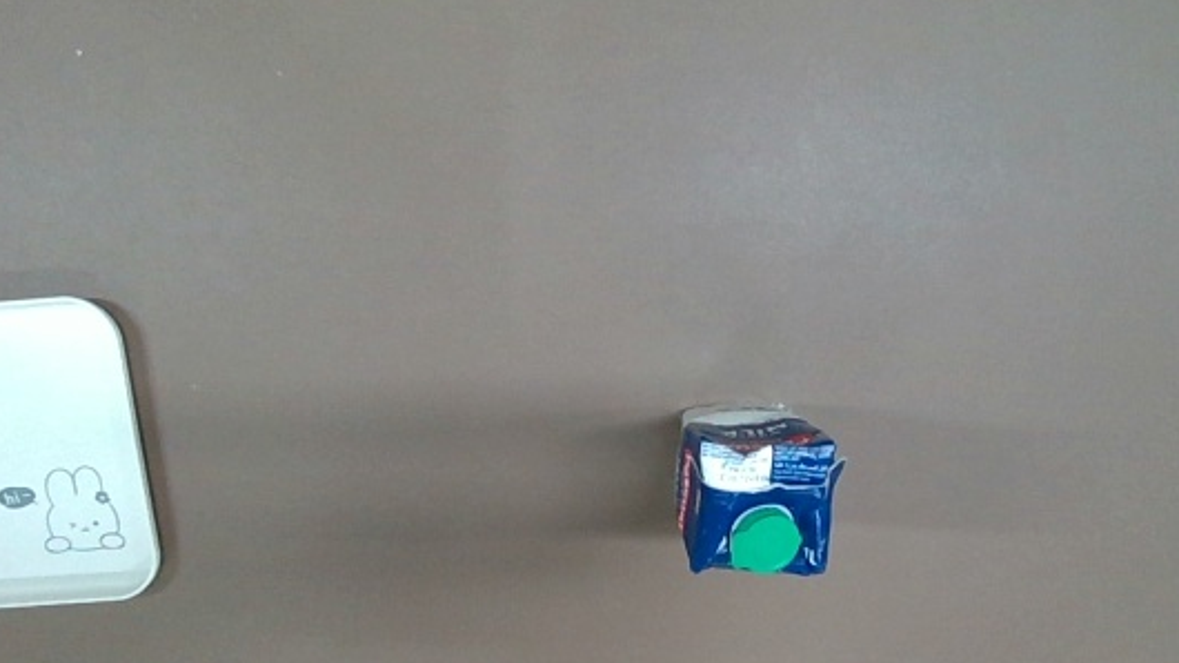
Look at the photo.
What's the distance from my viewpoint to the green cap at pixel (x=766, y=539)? 16.3 in
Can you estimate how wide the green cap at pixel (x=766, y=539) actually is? 1.4 in
